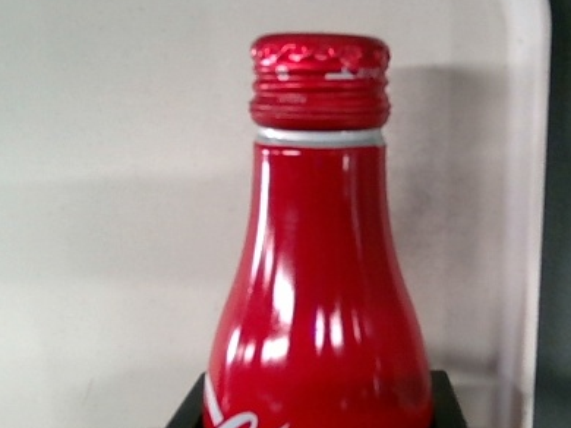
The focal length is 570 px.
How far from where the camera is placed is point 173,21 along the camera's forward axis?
0.580ft

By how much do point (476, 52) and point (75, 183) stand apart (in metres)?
0.134

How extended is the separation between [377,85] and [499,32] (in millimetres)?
56

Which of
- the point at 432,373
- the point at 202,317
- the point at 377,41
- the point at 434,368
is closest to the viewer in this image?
the point at 377,41

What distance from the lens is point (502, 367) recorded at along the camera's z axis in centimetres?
15.8

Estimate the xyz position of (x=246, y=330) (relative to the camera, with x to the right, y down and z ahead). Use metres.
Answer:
(-0.008, 0.024, 0.120)

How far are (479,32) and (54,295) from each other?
0.528 ft

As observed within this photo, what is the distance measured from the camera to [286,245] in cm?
11.6

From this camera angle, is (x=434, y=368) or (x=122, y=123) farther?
(x=122, y=123)

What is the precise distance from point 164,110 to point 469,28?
9.5 cm

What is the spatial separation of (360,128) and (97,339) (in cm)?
12.9

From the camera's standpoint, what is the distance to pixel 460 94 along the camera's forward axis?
0.153m

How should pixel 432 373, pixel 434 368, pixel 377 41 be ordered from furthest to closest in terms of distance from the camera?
pixel 434 368 → pixel 432 373 → pixel 377 41

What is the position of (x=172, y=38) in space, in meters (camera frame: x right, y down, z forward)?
(-0.035, -0.054, 0.178)

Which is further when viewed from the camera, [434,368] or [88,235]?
[88,235]

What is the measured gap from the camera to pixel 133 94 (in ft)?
0.603

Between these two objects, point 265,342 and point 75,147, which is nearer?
point 265,342

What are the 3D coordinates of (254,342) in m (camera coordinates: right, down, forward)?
(-0.006, 0.026, 0.119)

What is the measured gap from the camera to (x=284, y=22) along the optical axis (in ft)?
0.545

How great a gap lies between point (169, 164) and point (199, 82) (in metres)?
0.028

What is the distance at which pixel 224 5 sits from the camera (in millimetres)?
171

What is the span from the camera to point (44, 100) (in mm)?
194

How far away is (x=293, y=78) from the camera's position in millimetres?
112
